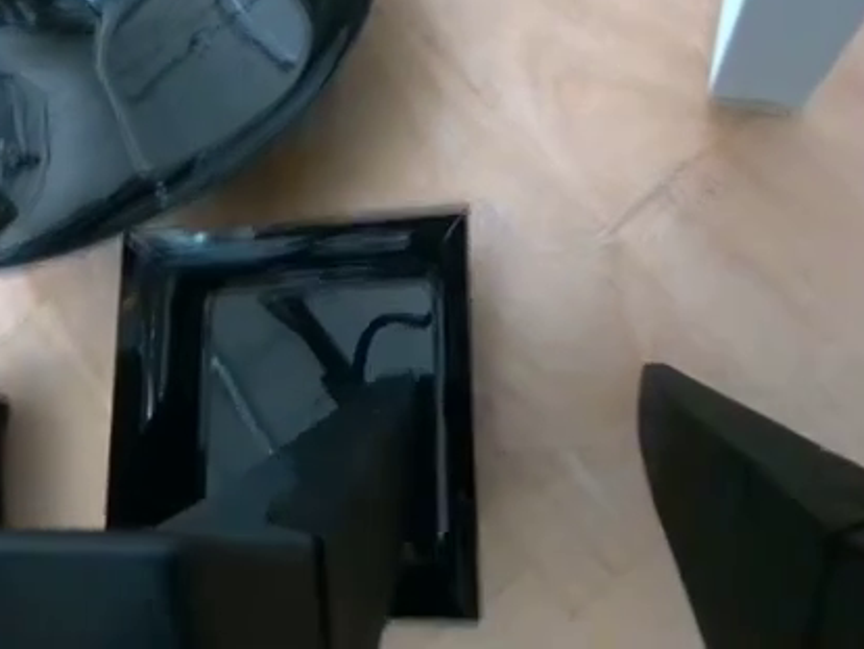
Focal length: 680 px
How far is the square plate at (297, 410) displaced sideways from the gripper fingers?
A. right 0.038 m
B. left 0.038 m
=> B
